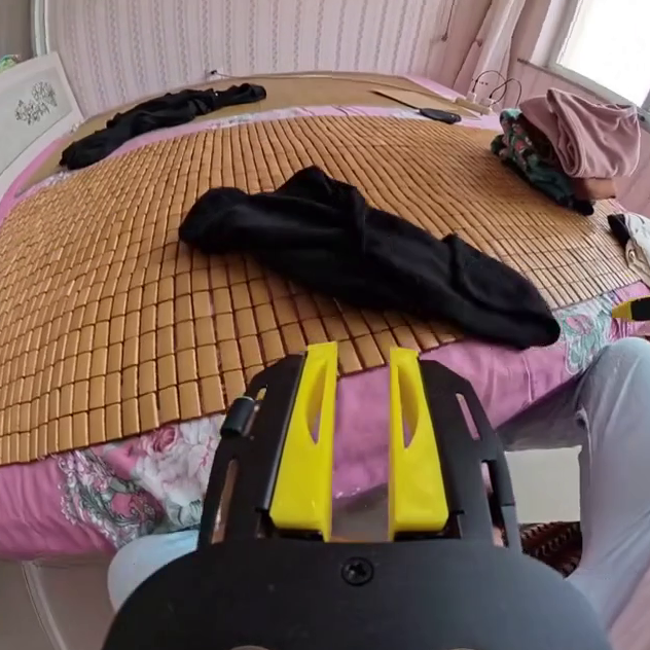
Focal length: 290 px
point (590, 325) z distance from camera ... 0.339 metres.
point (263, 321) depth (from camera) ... 0.323 metres.
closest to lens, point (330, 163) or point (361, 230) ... Point (361, 230).
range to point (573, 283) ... 0.386 metres.
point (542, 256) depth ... 0.420 metres.
